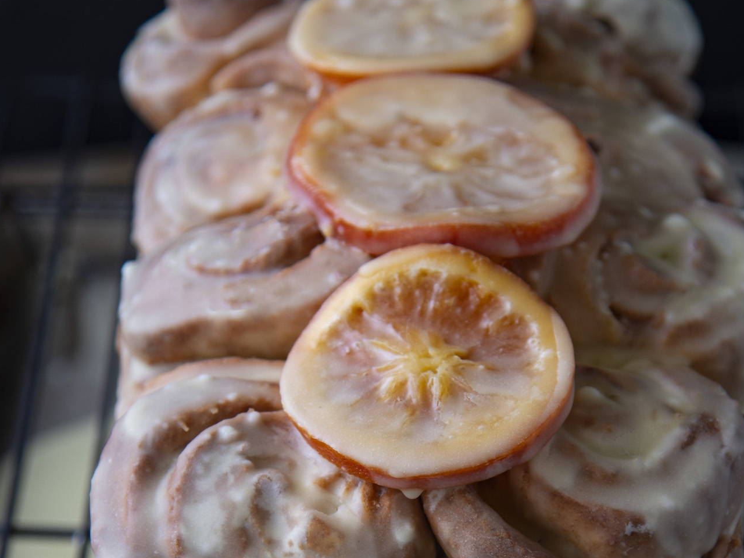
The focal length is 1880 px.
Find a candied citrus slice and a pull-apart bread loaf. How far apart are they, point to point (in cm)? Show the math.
Candied citrus slice: pixel (443, 167), depth: about 37.6 cm
Pull-apart bread loaf: pixel (430, 392), depth: about 33.6 cm
Difference across the image: about 4.6 cm
Depth difference = 37.6 - 33.6 = 4.0 cm
Straight-line distance = sqrt(difference across the image^2 + depth difference^2) = sqrt(4.6^2 + 4.0^2) = 6.1 cm
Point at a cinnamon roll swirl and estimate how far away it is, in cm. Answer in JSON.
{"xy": [243, 536], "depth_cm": 33.5}
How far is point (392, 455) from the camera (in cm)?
33.0
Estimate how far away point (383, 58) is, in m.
0.408
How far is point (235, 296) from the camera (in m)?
0.368
